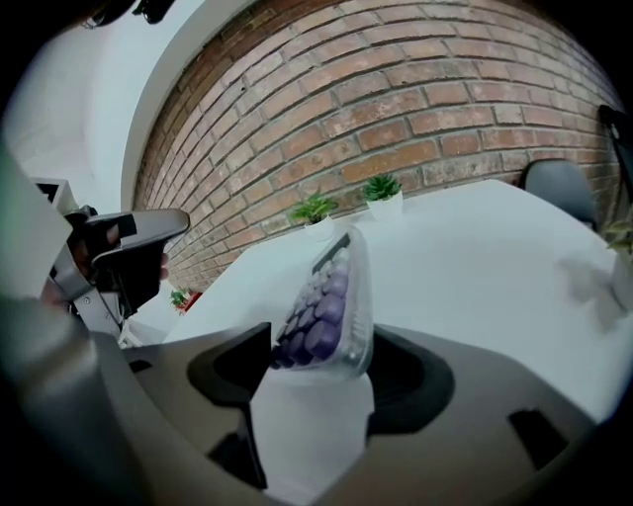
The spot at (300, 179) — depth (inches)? approximately 14.1 inches
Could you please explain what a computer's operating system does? An operating system manages a computer's hardware and lets other programs run on it.
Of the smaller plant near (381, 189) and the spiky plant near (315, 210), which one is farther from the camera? the spiky plant
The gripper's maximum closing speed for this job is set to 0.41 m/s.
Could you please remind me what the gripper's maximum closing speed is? It's 0.41 m/s.
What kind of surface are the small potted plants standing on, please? They are standing on a smooth white tabletop.
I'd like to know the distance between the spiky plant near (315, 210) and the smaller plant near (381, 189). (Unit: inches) approximately 4.9 inches
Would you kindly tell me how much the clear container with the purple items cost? I can't tell its price from the photo.
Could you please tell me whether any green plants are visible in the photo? Yes, there are.
